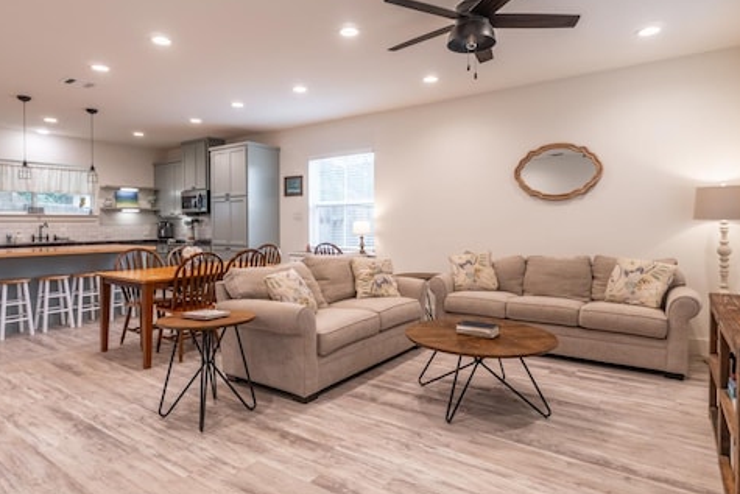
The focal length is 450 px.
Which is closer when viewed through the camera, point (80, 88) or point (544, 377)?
point (544, 377)

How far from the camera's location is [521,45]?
381cm

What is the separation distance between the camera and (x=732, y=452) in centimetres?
207

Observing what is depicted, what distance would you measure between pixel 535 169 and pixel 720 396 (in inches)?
121

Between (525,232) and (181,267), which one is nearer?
(181,267)

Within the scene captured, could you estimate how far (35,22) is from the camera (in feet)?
10.4

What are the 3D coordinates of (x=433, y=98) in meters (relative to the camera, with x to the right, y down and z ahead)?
(0.76, -1.79, 5.44)

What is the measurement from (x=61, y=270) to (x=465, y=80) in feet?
16.8

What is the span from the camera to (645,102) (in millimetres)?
4359

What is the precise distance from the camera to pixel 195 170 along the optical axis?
745cm

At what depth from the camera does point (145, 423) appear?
2.72 meters

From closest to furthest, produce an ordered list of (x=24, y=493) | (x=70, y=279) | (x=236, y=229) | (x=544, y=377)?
(x=24, y=493), (x=544, y=377), (x=70, y=279), (x=236, y=229)

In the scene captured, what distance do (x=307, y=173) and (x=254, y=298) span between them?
12.0 ft

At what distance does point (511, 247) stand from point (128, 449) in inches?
162

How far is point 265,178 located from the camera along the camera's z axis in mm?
6838

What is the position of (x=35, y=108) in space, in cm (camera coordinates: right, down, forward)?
(-423, -175, 551)

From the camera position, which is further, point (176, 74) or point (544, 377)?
point (176, 74)

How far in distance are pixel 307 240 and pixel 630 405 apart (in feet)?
15.6

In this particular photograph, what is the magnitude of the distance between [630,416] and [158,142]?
7968mm

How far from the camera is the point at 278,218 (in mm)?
7128

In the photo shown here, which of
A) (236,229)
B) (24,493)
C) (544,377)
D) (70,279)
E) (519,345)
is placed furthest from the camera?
(236,229)

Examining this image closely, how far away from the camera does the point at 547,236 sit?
493cm

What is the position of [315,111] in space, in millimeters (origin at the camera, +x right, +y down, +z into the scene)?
(-727, -1793, 5892)
